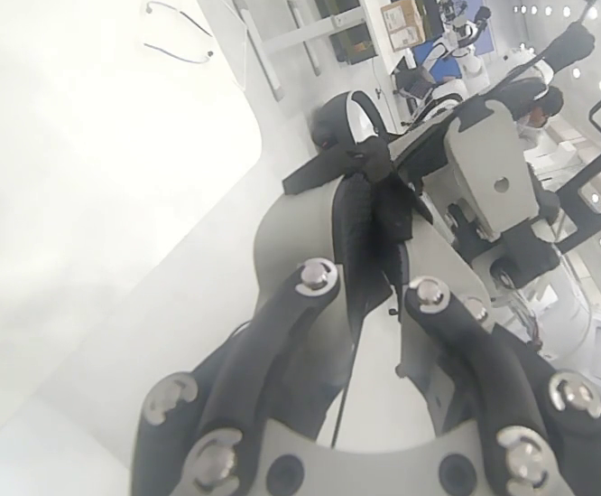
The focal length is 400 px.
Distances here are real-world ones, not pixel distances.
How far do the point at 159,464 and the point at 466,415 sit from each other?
5.2cm

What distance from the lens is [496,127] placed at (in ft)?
0.34

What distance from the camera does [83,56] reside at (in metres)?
0.32

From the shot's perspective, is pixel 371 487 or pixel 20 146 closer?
pixel 371 487

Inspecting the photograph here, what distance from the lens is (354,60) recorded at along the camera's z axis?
303.5cm

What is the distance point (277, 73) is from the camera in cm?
204.5

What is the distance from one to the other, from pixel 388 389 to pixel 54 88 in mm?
2495

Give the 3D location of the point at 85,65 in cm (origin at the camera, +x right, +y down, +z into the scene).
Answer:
(-15.3, -13.7, 31.7)

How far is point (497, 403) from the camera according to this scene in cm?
6.7

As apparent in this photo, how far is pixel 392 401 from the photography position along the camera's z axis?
252.9 cm

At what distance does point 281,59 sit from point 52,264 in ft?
6.91

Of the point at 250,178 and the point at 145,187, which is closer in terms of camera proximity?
the point at 145,187

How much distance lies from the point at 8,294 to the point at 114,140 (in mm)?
127

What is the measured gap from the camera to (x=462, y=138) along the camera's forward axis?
106 millimetres

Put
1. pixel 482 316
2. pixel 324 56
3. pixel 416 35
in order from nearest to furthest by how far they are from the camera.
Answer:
1. pixel 482 316
2. pixel 416 35
3. pixel 324 56

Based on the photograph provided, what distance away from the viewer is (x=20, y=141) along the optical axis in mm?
273

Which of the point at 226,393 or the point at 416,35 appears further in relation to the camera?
the point at 416,35

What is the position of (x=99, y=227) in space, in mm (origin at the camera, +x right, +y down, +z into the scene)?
(-130, -18, 307)

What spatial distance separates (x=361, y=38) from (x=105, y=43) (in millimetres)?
3019

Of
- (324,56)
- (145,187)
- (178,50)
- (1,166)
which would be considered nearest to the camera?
(1,166)

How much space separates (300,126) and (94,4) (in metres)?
1.90

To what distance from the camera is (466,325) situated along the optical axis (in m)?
0.08

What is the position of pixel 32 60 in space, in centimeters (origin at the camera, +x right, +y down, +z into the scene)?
(-16.8, -12.4, 28.5)
